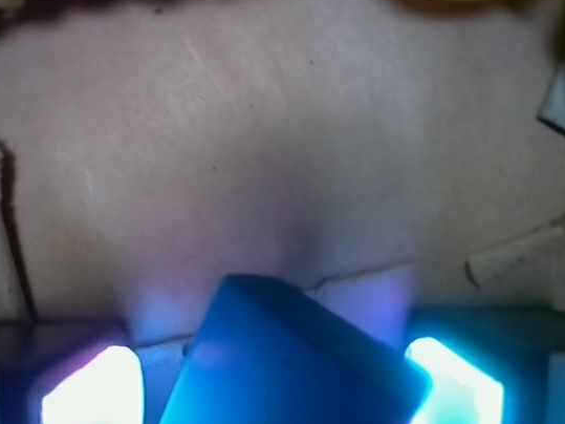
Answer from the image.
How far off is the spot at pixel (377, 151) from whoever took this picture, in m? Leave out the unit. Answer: 0.087
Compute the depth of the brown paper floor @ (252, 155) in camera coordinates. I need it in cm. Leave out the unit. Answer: 8.4
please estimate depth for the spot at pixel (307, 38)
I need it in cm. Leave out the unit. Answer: 8.3
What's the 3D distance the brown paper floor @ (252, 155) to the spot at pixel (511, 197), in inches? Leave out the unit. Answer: 2.7
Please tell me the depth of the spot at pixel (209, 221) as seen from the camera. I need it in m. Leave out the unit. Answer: 0.084
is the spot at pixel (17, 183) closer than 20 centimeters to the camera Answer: Yes
